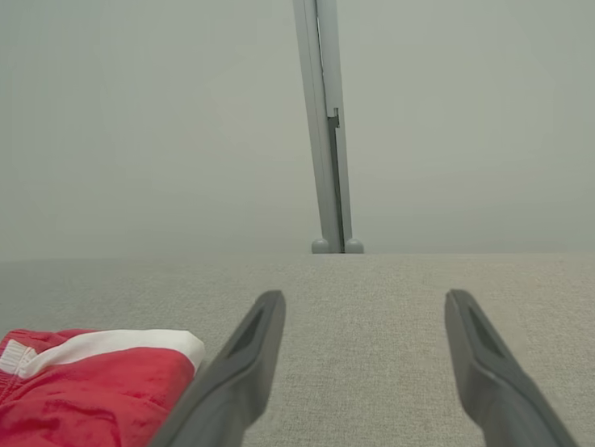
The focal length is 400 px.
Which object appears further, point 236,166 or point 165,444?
point 236,166

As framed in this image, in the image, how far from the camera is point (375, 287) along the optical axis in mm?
416

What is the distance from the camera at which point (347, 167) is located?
782 mm

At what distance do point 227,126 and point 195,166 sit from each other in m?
0.112

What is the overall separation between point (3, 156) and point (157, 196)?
349 mm

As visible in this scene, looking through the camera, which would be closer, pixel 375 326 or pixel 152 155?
pixel 375 326

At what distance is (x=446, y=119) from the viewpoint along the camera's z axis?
69.6 cm

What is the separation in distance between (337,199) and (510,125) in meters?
0.353

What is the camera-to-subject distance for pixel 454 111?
2.258ft

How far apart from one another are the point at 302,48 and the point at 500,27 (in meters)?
0.325

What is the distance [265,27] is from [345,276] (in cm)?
48.9

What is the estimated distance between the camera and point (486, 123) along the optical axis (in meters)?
0.679

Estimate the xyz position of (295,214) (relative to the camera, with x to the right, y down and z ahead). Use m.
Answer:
(-0.002, -0.017, 0.851)

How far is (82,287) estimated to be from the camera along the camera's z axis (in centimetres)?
51.1

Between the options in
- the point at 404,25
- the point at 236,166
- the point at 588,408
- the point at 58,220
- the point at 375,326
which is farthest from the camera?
the point at 58,220

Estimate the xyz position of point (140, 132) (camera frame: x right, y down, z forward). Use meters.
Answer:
(-0.304, -0.177, 0.861)

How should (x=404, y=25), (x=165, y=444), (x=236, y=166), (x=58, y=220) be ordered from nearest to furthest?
(x=165, y=444) → (x=404, y=25) → (x=236, y=166) → (x=58, y=220)

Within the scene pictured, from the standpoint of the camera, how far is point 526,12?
602 mm

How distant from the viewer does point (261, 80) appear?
76.1 centimetres

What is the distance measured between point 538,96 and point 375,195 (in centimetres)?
33.2

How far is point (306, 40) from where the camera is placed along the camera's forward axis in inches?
28.15

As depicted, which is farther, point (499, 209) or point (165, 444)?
point (499, 209)

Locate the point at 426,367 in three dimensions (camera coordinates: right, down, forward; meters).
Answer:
(0.100, 0.113, 0.293)
